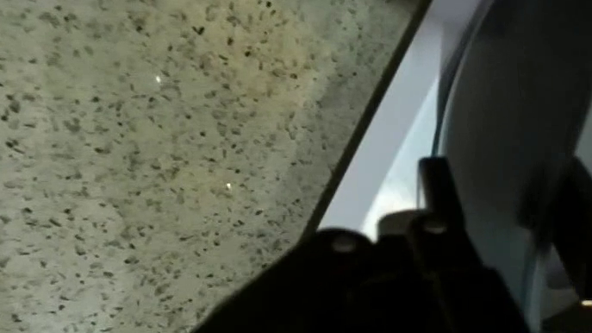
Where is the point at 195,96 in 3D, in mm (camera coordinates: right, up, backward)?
(-43, 31, -285)

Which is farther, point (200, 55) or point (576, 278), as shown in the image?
point (200, 55)

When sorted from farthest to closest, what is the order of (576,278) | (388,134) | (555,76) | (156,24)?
(388,134) > (156,24) > (555,76) > (576,278)

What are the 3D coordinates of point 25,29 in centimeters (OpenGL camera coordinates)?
(-9.8, 5.0, -24.7)

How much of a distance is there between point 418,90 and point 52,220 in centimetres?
16.3

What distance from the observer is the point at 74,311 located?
0.952ft

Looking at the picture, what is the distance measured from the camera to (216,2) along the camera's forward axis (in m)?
0.28

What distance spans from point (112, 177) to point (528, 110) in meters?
0.18

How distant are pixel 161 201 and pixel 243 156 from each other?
4.2cm

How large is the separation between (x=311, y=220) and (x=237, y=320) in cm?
23.4

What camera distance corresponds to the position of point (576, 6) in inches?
6.31

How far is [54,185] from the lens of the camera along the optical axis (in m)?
0.27

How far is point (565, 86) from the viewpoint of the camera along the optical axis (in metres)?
0.16

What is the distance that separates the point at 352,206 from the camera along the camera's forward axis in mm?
293

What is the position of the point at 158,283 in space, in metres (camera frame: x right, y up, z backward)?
(-0.061, -0.053, -0.305)

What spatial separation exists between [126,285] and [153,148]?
0.06 meters

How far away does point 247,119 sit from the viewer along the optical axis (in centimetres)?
30.0

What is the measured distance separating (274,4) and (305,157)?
0.254 feet

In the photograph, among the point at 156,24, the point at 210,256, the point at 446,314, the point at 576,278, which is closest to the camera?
the point at 446,314

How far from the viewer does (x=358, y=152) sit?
0.989 ft

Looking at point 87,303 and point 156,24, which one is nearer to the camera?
point 156,24

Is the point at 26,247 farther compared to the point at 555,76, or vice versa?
the point at 26,247

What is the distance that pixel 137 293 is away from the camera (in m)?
0.30
